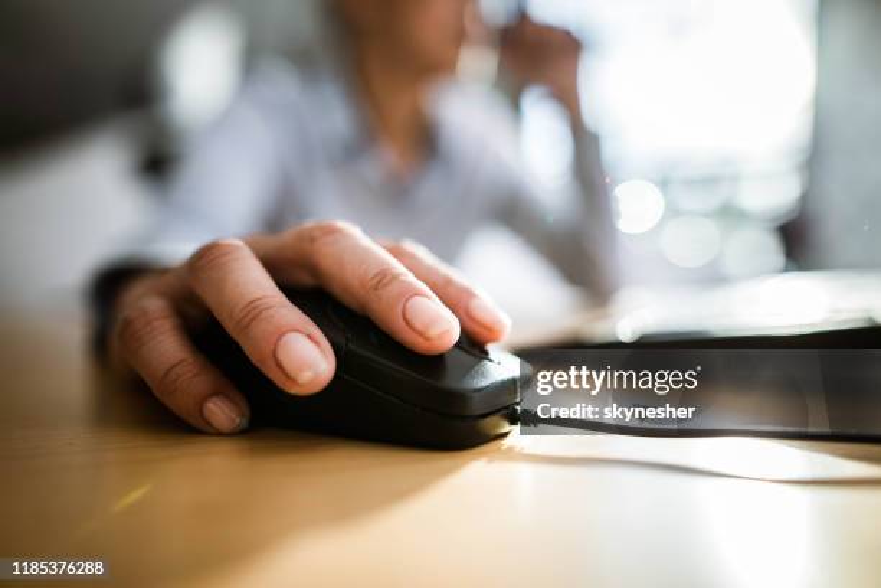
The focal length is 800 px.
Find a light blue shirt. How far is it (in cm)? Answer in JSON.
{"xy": [359, 183], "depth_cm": 70.4}
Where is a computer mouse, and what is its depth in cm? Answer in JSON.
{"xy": [380, 384], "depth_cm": 22.3}
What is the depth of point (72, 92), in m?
0.897
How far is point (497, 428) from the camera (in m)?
0.231
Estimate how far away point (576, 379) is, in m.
0.233
